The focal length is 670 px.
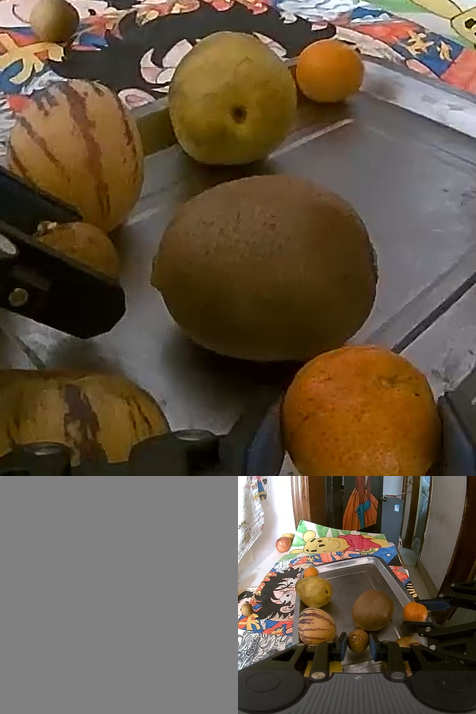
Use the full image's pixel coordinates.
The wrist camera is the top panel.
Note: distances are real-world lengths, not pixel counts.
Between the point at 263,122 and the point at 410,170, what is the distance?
0.238ft

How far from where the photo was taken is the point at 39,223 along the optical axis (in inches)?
7.29

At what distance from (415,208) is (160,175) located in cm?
10.5

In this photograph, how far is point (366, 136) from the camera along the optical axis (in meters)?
0.313

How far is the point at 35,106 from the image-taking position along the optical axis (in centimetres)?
22.4

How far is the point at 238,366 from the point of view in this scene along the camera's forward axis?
199 millimetres

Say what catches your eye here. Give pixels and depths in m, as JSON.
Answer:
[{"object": "round orange", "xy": [359, 421], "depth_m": 0.126}]

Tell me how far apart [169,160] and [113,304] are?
12.0cm

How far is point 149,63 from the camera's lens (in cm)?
37.0

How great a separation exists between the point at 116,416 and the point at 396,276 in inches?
5.11

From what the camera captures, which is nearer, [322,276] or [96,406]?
[96,406]

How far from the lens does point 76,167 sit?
0.714ft

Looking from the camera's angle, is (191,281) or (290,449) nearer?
(290,449)

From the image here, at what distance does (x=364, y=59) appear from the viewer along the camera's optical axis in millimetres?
369

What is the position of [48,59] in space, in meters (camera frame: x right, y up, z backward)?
(-0.108, 0.098, -0.363)

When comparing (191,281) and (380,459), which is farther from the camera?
(191,281)

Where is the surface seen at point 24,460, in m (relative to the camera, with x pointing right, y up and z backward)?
(-0.031, -0.031, -0.089)

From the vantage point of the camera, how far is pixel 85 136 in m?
0.219
